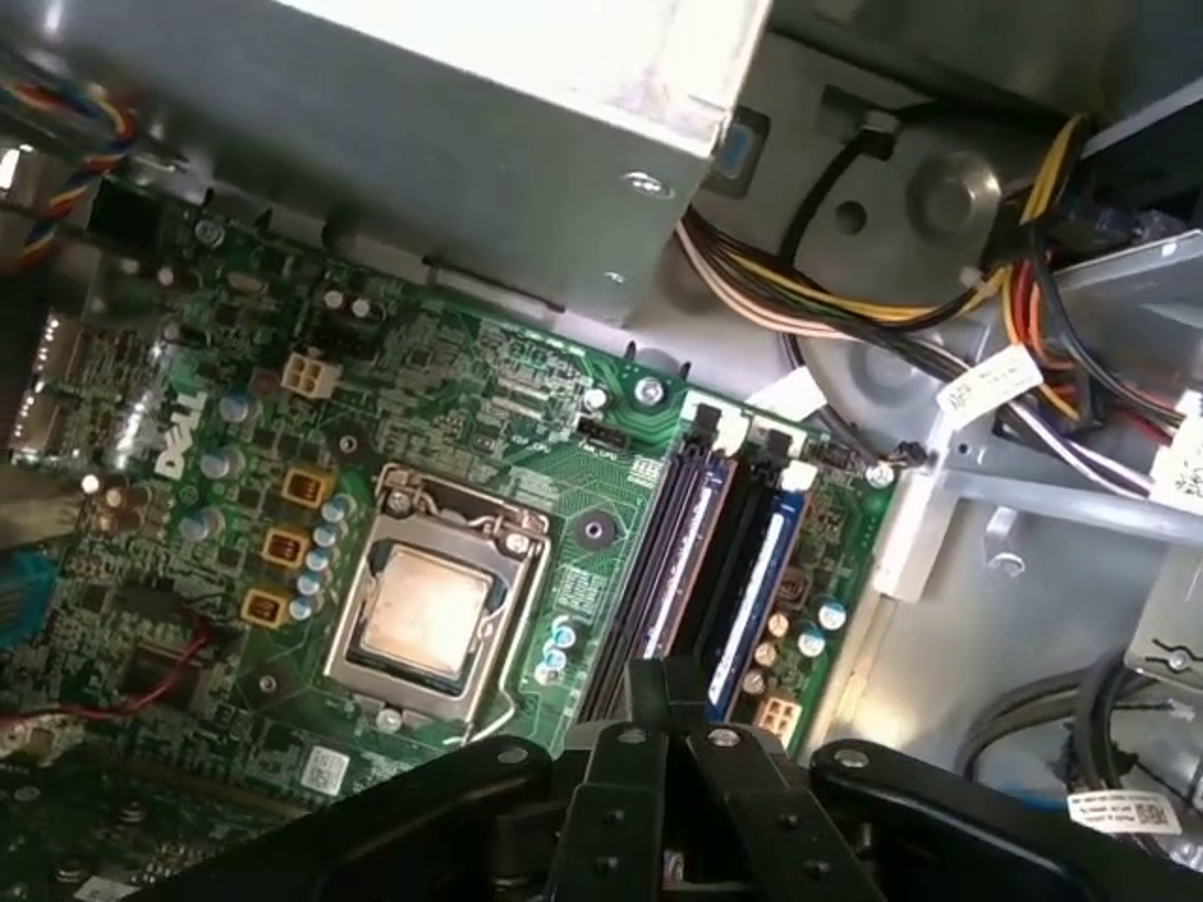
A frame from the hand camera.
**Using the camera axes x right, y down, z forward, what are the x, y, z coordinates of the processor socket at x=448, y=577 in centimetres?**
(-4.4, 3.4, 21.2)

